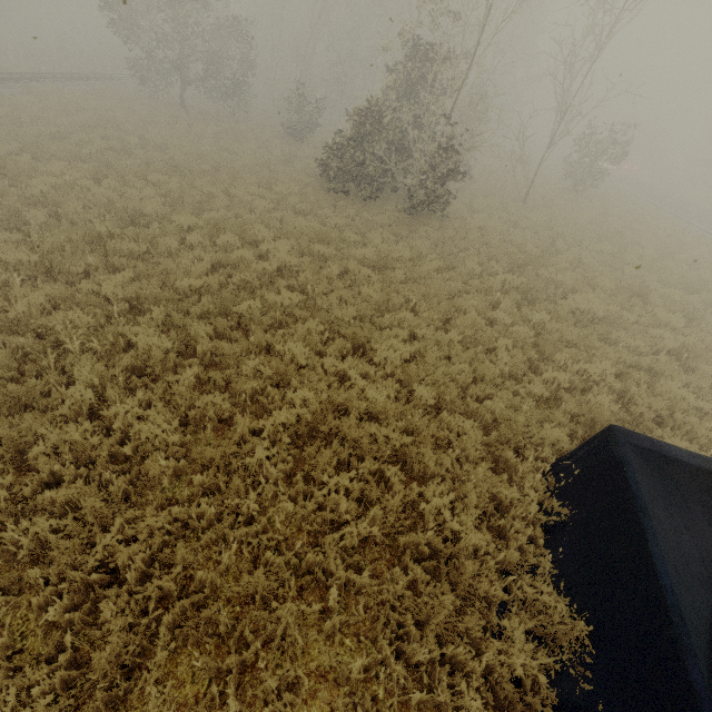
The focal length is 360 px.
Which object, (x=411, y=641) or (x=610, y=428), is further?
(x=610, y=428)

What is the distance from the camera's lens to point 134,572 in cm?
370

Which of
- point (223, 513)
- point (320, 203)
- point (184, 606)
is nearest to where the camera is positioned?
point (184, 606)

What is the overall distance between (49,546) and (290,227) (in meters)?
9.42

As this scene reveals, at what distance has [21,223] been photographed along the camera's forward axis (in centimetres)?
896

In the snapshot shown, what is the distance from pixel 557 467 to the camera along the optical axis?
556cm

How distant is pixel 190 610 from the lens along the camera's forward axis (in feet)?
11.8

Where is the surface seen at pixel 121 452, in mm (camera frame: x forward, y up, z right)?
(4855, -1312, -3194)

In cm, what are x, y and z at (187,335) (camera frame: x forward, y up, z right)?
(681, 39, -323)

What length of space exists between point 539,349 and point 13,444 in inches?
374

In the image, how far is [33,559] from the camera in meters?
3.89

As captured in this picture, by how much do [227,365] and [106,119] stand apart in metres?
21.3

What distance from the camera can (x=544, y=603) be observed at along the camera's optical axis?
3.98 meters

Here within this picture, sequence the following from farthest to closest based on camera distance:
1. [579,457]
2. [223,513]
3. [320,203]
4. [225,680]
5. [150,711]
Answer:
[320,203], [579,457], [223,513], [225,680], [150,711]

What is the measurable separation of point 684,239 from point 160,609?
28.1 meters

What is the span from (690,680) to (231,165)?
1971 cm

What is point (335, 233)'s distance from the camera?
1195cm

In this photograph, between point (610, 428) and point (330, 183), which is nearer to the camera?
point (610, 428)

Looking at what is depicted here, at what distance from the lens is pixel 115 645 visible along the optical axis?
299 cm

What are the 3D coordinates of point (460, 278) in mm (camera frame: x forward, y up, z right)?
(10789, 2343, 3152)

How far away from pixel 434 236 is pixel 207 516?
1205cm

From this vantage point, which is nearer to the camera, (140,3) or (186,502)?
(186,502)

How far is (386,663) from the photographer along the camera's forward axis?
365 cm
